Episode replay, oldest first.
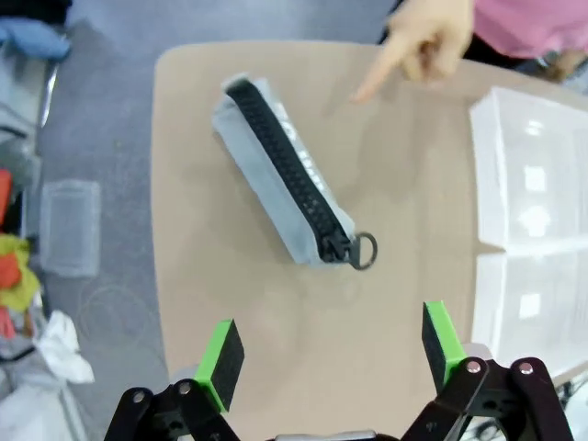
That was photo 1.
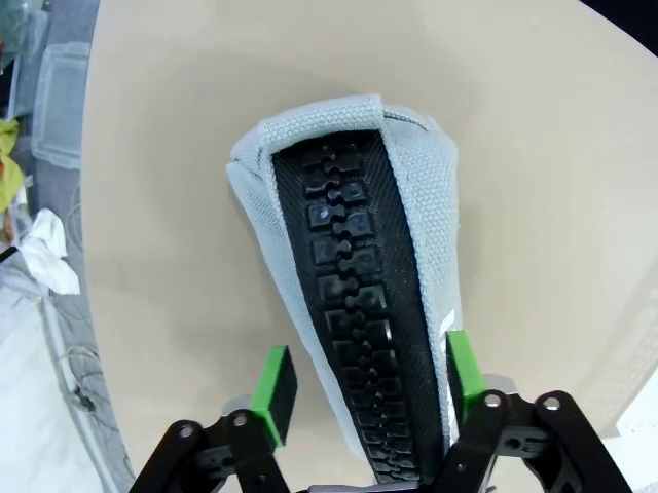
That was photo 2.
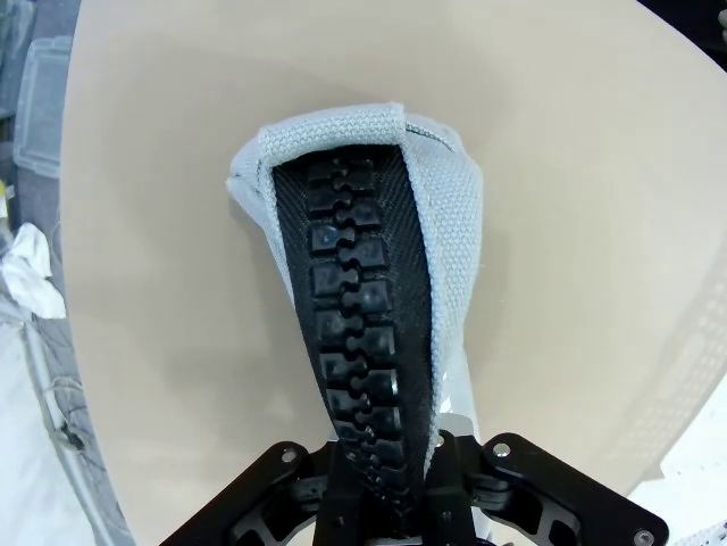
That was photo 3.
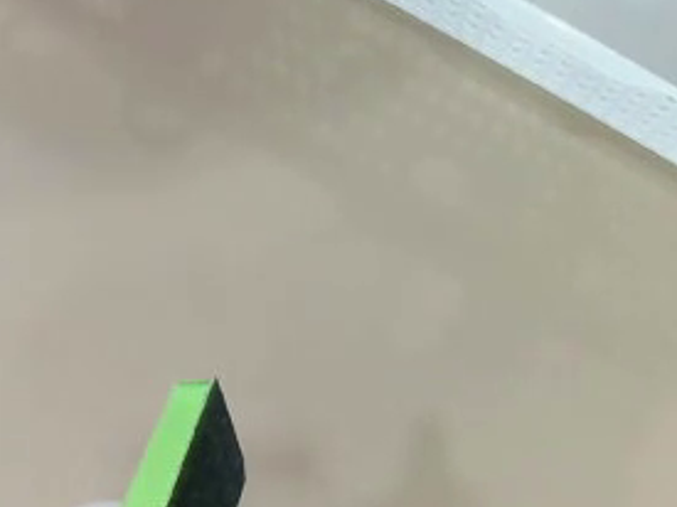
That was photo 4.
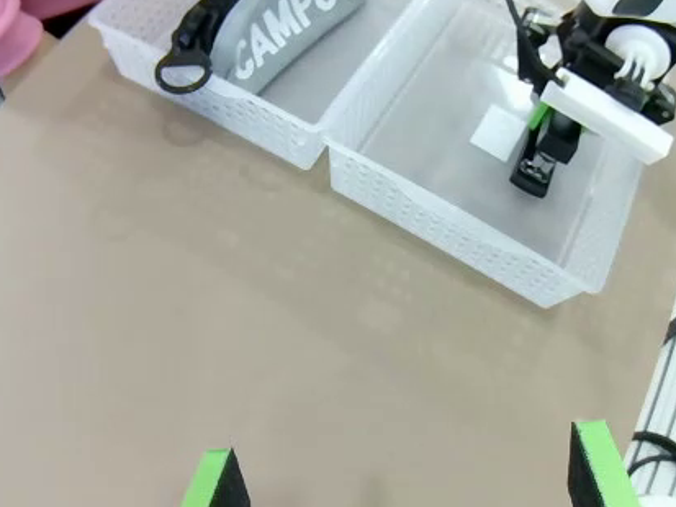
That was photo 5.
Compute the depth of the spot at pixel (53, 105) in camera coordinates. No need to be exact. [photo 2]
92cm
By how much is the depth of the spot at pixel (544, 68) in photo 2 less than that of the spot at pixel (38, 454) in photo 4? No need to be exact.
25cm
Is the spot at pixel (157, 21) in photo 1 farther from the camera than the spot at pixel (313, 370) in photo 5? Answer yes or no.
yes
